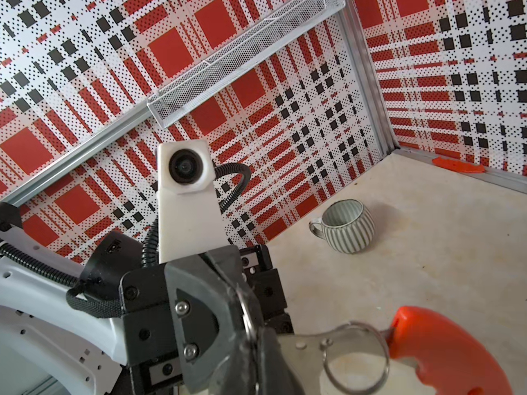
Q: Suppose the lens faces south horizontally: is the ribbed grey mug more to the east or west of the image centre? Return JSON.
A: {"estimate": "west"}
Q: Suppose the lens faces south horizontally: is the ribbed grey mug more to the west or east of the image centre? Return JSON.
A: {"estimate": "west"}
